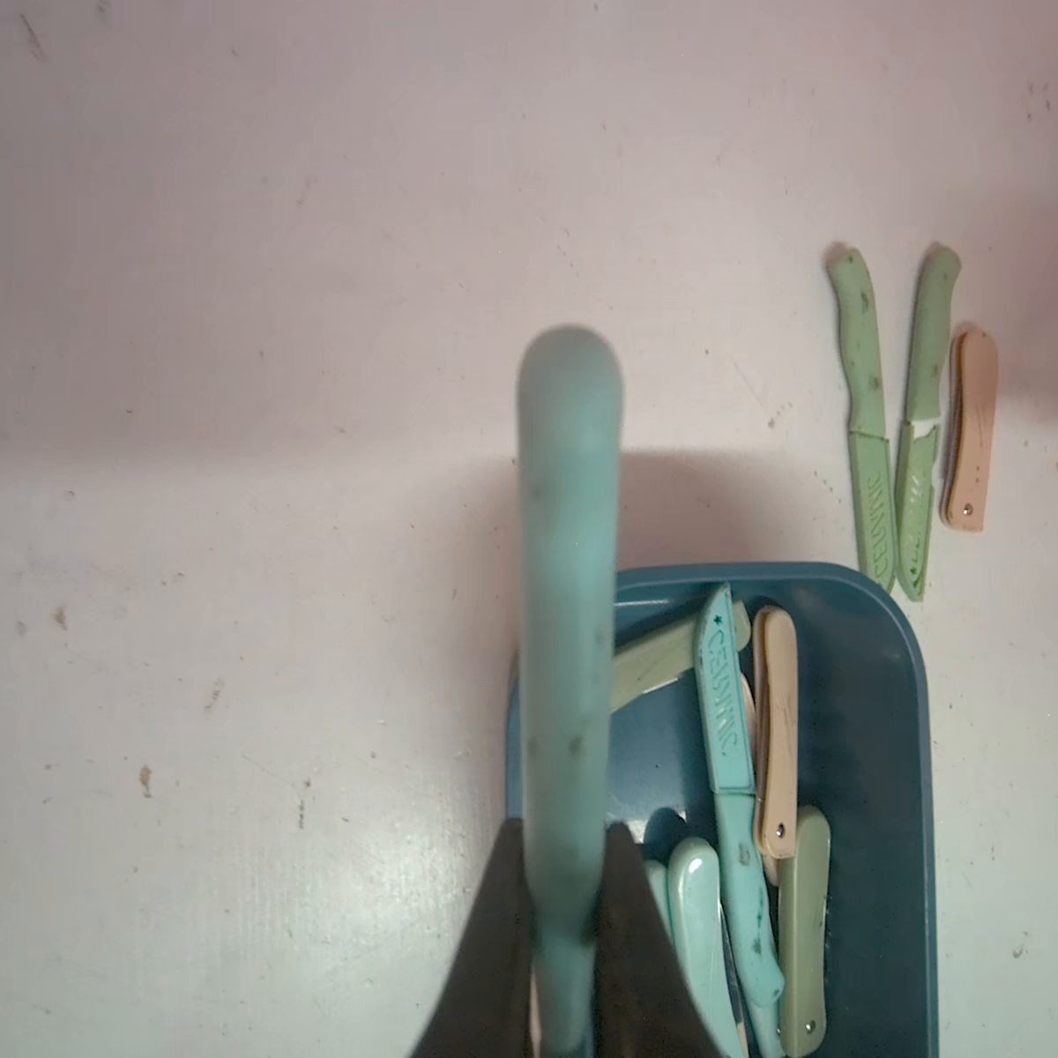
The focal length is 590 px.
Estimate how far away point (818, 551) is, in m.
0.289
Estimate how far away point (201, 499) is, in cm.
22.2
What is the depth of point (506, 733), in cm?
24.0
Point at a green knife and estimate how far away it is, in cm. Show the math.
Location: (929, 343)
Edges: (904, 592), (941, 247)
Size in the image = √((941 − 904)² + (592 − 247)²) = 347 px
Actual size ≈ 16.7 cm
Distance = focal length × actual size ÷ size in the image = 590 × 16.7 ÷ 347 = 28.4 cm
